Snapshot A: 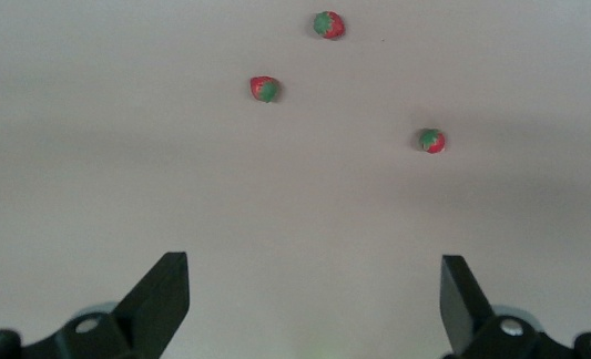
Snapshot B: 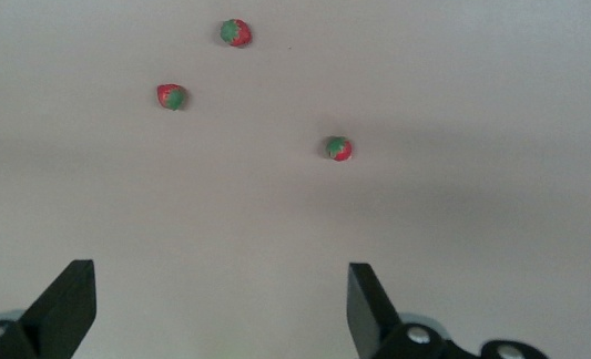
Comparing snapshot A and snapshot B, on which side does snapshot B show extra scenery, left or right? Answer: Right.
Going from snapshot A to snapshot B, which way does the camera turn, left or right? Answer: Right.
